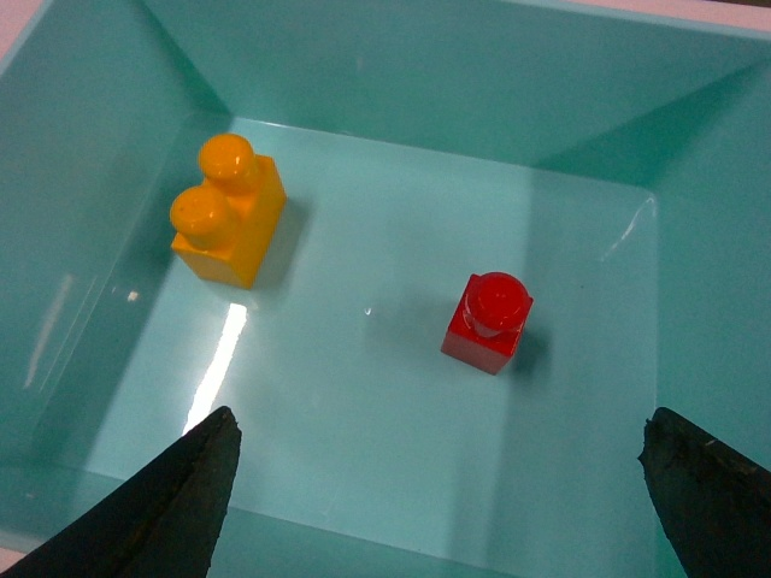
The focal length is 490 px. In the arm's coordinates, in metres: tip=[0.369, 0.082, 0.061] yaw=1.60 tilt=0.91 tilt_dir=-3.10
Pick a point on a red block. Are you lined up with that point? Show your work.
Red block: pixel (486, 320)
Going straight down, the gripper lands at: (417, 457)
Offset right in the picture ≈ 0.026 m
Offset up in the picture ≈ 0.049 m
Picture right, in the arm's axes = (cos(yaw), sin(yaw)) = (cos(1.60), sin(1.60)) = (-0.029, 1.000)
Picture up, in the arm's axes = (-sin(yaw), cos(yaw)) = (-1.000, -0.029)
Move = offset right × picture right + offset up × picture up = 0.026 × (-0.029, 1.000) + 0.049 × (-1.000, -0.029) = (-0.050, 0.025) m
Target = tip + move = (0.369, 0.082) + (-0.050, 0.025) = (0.319, 0.107) m
Distance to move = √((-0.050)² + 0.025²) = 0.056 m
Lined up (within 0.02 m)? 0.056 ≥ 0.02, so no
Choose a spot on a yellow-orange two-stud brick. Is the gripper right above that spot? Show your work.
Yellow-orange two-stud brick: pixel (228, 223)
Going straight down, the gripper lands at: (417, 457)
Offset right in the picture ≈ -0.087 m
Offset up in the picture ≈ 0.097 m
Picture right, in the arm's axes = (cos(yaw), sin(yaw)) = (cos(1.60), sin(1.60)) = (-0.029, 1.000)
Picture up, in the arm's axes = (-sin(yaw), cos(yaw)) = (-1.000, -0.029)
Move = offset right × picture right + offset up × picture up = -0.087 × (-0.029, 1.000) + 0.097 × (-1.000, -0.029) = (-0.094, -0.090) m
Target = tip + move = (0.369, 0.082) + (-0.094, -0.090) = (0.275, -0.008) m
Distance to move = √((-0.094)² + (-0.090)²) = 0.130 m
Lined up (within 0.02 m)? 0.130 ≥ 0.02, so no
